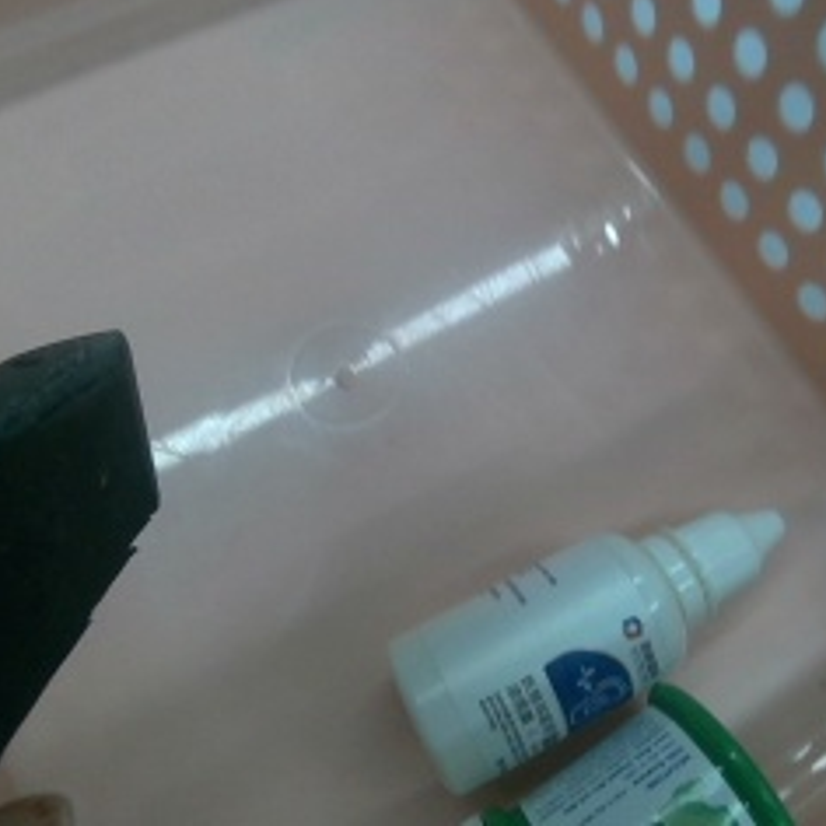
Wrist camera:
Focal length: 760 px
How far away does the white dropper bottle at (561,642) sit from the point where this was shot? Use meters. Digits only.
0.135

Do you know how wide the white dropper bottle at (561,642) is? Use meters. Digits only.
0.030

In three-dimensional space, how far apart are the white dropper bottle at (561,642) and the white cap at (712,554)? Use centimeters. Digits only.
3.6

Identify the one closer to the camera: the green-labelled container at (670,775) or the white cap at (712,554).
green-labelled container

